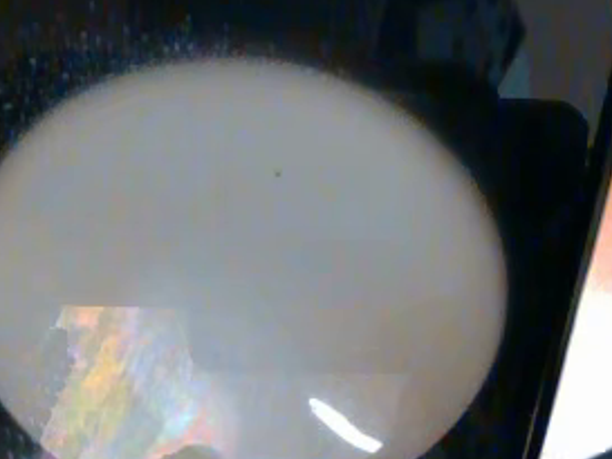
| range to the point at (x=397, y=52) | 6.9 centimetres |
| the small black glossy smartphone at (x=227, y=292) distance from lens | 7.7 centimetres |
| the point at (x=218, y=99) distance to camera | 7.0 centimetres |
| the point at (x=88, y=334) z-depth | 7.8 centimetres |
| lens-to-point at (x=487, y=180) distance | 7.4 centimetres |
| the point at (x=43, y=263) camera distance | 7.4 centimetres |
| sensor-to-point at (x=518, y=12) distance | 6.8 centimetres |
